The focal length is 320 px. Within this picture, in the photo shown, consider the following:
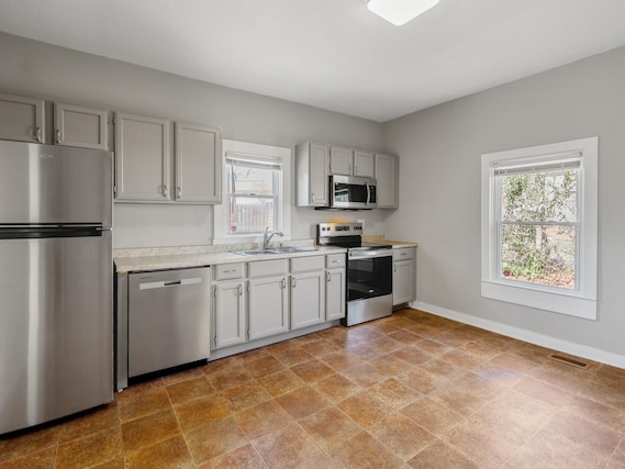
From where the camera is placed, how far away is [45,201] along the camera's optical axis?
6.29 feet

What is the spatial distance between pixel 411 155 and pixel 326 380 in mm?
3326

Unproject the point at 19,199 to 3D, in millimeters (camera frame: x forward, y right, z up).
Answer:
(1850, -1681, 202)

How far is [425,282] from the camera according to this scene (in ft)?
14.5

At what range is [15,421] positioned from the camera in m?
1.88

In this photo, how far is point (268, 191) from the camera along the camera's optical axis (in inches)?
155

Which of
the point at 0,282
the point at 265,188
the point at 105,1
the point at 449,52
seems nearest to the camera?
the point at 0,282

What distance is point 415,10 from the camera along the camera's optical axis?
79.6 inches

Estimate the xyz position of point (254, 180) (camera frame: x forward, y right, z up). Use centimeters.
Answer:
(382, -69, 64)

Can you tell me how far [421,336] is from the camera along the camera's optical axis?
348 centimetres

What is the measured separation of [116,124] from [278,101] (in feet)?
6.21

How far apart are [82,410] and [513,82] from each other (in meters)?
4.78

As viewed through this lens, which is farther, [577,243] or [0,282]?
[577,243]

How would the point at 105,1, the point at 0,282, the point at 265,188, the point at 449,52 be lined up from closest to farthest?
the point at 0,282 → the point at 105,1 → the point at 449,52 → the point at 265,188

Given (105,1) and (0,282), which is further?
(105,1)

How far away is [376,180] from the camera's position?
4483 millimetres

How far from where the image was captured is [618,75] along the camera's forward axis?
275 centimetres

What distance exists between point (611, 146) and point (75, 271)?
4.30 meters

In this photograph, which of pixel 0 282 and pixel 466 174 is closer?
pixel 0 282

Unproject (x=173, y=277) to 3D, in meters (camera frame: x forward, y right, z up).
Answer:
(2.60, -1.12, -0.35)

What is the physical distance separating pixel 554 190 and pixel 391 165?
6.64 feet

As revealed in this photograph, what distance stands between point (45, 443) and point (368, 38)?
355 centimetres

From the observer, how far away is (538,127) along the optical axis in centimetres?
325
